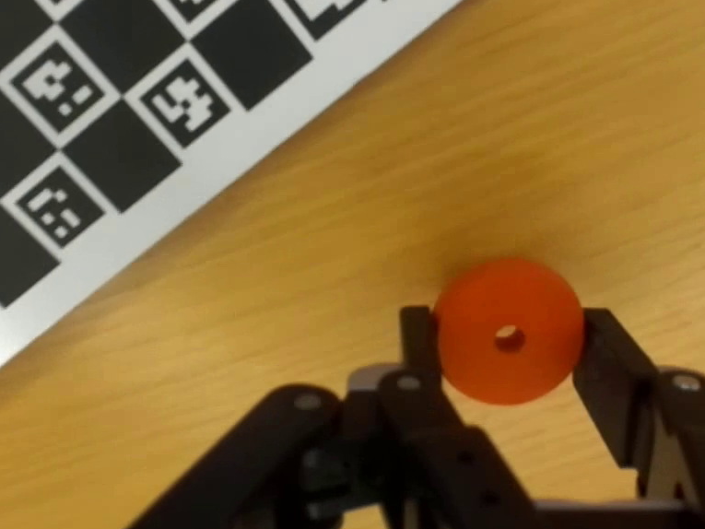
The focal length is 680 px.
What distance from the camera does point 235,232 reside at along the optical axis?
0.606 feet

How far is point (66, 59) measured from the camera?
154mm

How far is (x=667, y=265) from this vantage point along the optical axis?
18.4cm

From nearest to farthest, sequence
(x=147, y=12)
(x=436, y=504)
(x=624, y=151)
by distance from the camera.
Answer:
(x=436, y=504) → (x=147, y=12) → (x=624, y=151)

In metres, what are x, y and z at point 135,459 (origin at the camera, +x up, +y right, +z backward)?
(-0.061, -0.067, -0.215)

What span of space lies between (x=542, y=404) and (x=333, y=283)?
0.243 ft

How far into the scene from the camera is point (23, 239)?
6.61 inches

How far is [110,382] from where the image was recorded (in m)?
0.204

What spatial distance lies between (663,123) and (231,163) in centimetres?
10.9

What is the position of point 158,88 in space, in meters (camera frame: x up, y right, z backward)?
(0.040, -0.044, -0.156)

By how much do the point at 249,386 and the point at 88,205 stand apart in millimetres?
71

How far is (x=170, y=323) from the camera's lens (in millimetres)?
196

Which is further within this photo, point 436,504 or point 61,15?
point 61,15

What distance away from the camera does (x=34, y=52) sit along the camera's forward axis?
15.3cm

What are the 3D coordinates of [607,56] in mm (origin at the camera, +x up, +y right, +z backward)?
(51, 63, -162)

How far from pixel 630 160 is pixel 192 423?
0.147 metres

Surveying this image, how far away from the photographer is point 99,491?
8.65 inches

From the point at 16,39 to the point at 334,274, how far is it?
94 mm

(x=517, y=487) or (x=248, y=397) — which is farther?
(x=248, y=397)

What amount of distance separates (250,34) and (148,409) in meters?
0.116

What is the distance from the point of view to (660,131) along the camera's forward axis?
0.169 meters

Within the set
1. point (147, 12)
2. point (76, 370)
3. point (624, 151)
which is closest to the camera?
point (147, 12)

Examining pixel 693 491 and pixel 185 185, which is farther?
pixel 185 185
